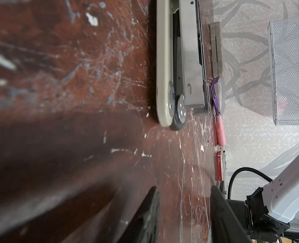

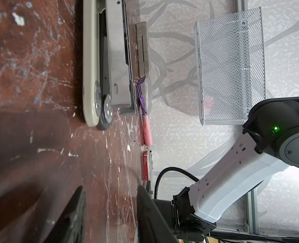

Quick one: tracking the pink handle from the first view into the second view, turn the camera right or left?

Left

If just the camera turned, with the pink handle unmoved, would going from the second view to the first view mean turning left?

Yes

